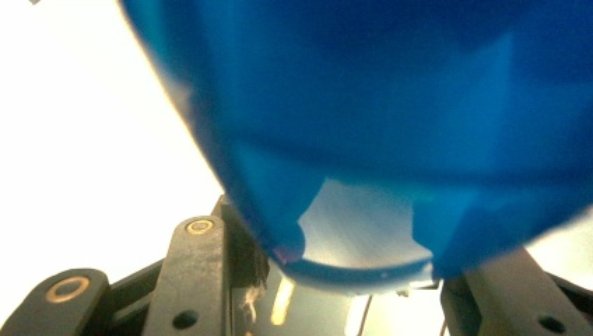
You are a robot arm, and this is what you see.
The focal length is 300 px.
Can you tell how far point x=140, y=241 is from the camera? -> Looks like 0.176 metres.
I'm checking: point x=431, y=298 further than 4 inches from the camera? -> Yes
